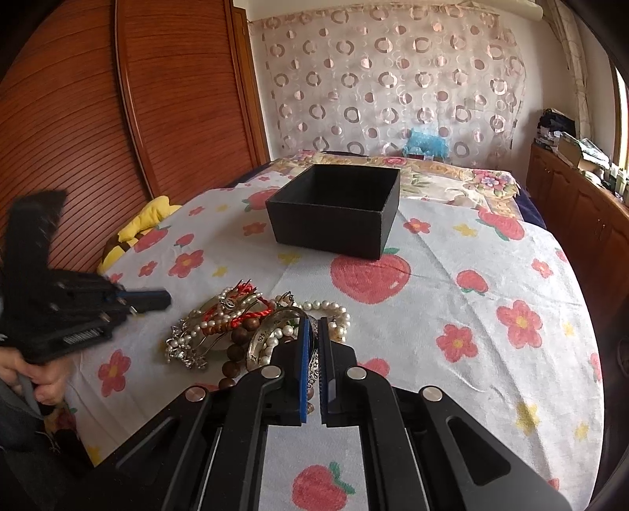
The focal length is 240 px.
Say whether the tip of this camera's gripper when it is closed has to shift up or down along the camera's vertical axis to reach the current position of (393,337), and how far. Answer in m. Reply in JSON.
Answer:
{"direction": "down", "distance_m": 0.019}

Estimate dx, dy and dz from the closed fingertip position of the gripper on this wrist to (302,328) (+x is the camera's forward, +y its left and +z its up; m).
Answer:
(-0.020, 0.006, 0.007)

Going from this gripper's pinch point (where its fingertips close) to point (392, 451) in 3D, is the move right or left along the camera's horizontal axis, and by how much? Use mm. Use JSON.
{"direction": "right", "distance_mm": 18}

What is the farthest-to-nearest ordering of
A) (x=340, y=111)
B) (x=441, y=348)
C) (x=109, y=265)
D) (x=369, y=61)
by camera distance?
(x=340, y=111), (x=369, y=61), (x=109, y=265), (x=441, y=348)

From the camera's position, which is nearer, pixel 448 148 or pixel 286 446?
pixel 286 446

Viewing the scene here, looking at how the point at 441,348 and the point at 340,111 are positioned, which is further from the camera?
the point at 340,111

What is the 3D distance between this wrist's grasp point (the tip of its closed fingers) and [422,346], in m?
0.091

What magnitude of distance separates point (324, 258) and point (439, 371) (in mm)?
161

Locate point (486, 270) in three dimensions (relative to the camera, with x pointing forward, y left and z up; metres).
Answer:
(0.208, -0.181, -0.005)

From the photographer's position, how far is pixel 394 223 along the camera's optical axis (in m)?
0.293

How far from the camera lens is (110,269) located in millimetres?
314

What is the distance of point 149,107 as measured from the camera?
63.6cm

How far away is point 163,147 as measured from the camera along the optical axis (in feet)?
2.545

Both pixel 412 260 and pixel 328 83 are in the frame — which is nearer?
pixel 412 260

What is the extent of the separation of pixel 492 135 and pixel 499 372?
2090 millimetres

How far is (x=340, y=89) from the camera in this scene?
1.643m

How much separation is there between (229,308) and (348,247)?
0.431 ft

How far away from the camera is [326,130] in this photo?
1945 mm

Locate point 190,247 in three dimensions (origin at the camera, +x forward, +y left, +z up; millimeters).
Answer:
(319, 180, 26)

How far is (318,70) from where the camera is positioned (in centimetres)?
158.0

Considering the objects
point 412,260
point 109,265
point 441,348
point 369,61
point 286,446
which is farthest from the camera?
point 369,61

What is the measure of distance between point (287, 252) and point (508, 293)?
0.802 feet

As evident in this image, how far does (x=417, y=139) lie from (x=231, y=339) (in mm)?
2077

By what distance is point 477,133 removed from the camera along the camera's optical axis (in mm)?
1398

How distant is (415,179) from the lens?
1076 millimetres

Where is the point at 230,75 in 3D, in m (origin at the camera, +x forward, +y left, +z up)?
(0.962, 0.452, 1.034)

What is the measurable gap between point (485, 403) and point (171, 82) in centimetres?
127.6
